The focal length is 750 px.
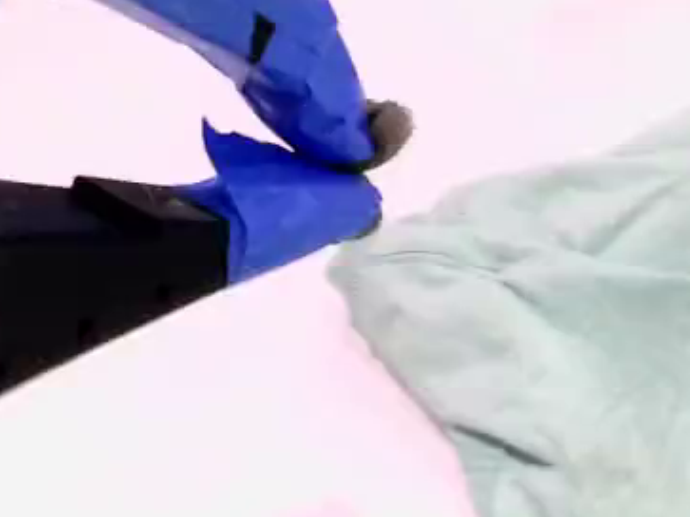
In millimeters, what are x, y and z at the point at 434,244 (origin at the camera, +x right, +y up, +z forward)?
(27, 4, 224)

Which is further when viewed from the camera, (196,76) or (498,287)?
(196,76)

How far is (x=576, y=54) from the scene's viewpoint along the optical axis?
240 mm

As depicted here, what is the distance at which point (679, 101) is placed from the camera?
0.204m

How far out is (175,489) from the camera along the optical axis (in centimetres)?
27.1

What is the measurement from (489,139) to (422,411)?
9.4cm

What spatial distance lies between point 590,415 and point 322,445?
0.088 m

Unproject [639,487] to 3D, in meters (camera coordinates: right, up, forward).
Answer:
(0.065, -0.051, 0.163)

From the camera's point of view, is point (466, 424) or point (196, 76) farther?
point (196, 76)

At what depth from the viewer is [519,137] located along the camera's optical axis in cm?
23.9

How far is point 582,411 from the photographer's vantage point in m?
0.181

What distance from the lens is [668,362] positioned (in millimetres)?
171

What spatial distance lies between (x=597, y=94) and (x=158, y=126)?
0.277 metres

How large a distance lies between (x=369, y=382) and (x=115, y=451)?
12.7 cm

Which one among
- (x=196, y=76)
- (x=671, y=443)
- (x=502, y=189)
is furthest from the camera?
(x=196, y=76)

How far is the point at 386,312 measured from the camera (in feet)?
0.741

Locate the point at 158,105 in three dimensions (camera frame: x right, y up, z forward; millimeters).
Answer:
(-108, 90, 447)

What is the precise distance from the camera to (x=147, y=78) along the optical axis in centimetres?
47.9

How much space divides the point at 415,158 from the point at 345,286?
0.190 feet

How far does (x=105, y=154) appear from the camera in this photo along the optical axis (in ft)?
1.512

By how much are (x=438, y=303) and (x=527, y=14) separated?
12.0 centimetres

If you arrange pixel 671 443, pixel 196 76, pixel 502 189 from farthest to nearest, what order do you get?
1. pixel 196 76
2. pixel 502 189
3. pixel 671 443
